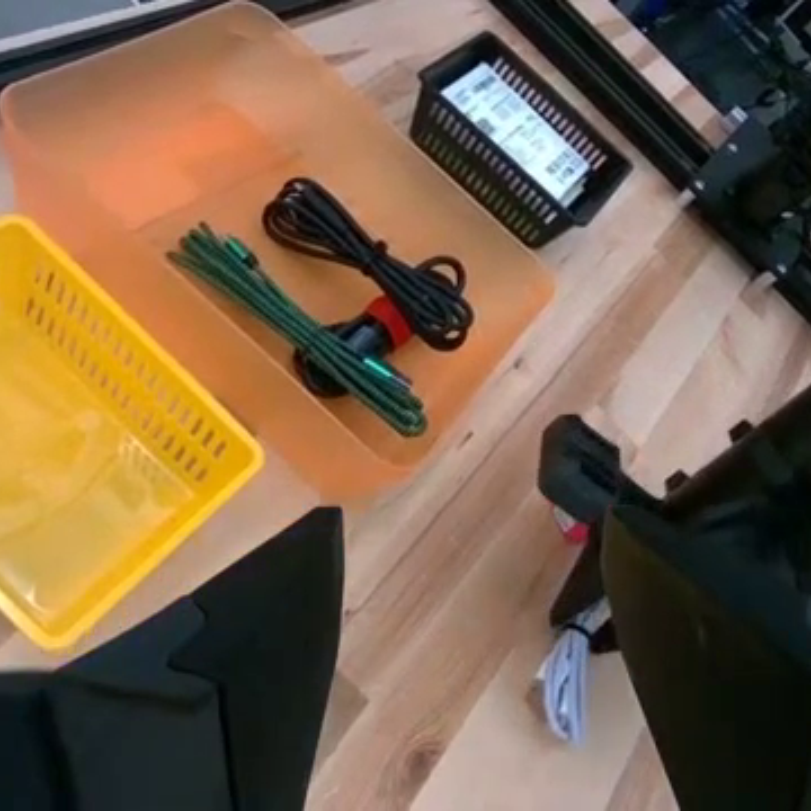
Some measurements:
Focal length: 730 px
Camera distance of the orange bin at (163, 134)? No need to be exact. Tell me briefly.
=> 17 in.
What's the planar correction from the current tool axis to the orange bin at (163, 134)? No need to be exact. Tell me briefly.
=> Adjust 6 in to the left and 3 in up.
